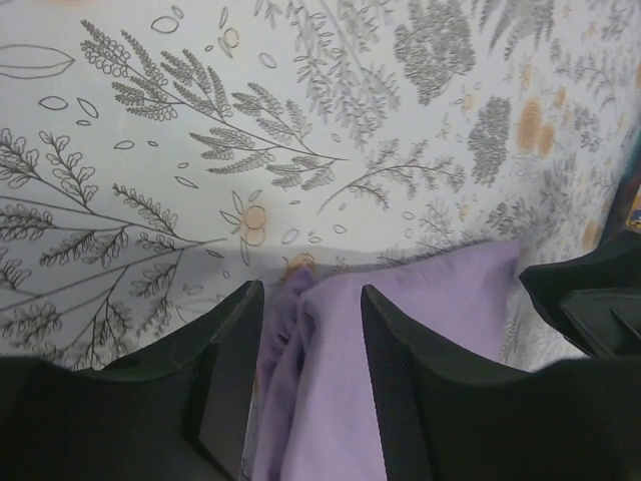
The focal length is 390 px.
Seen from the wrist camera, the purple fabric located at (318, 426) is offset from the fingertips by 0.4 centimetres to the right.
